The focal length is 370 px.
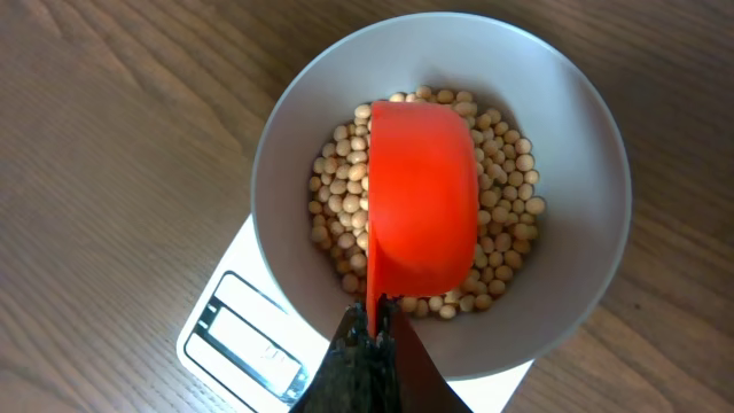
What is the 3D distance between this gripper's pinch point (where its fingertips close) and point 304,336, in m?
0.098

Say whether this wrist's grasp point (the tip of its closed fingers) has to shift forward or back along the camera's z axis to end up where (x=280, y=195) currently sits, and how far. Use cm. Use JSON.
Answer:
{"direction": "forward", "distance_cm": 4.6}

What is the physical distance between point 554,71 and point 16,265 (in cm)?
32.0

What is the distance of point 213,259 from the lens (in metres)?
0.217

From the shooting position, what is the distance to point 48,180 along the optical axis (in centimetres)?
24.1

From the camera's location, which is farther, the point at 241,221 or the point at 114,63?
the point at 114,63

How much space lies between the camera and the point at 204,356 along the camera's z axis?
0.195m

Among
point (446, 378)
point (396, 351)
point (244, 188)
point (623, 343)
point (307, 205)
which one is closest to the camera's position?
point (396, 351)

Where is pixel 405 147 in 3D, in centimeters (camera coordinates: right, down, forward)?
(1.1, -1.5, 9.8)

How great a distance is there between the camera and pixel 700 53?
0.617 feet

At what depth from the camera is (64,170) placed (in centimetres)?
24.0

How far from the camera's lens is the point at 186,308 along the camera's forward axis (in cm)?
21.7

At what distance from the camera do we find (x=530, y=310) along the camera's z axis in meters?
0.126

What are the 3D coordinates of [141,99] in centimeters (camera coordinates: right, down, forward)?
(-14.2, -6.7, 23.6)

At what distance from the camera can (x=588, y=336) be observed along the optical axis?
0.182m

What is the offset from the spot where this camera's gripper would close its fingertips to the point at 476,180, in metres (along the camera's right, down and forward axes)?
(0.031, -0.041, 0.006)

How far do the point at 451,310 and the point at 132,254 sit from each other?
193 millimetres

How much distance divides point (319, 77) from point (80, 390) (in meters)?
0.237

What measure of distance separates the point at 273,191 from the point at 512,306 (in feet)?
0.317

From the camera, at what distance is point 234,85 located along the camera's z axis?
227 mm

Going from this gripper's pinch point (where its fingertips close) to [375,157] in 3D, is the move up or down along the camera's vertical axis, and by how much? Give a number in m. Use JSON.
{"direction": "up", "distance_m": 0.047}

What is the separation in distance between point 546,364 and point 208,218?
20.0 cm

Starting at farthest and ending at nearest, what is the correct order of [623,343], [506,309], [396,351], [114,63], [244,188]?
[114,63] > [244,188] > [623,343] > [506,309] > [396,351]

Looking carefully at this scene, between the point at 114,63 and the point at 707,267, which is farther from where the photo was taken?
the point at 114,63

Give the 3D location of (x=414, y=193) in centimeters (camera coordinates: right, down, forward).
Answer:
(1.3, -0.3, 9.4)

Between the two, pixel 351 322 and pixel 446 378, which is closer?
pixel 351 322

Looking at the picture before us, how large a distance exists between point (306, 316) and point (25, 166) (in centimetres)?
24.8
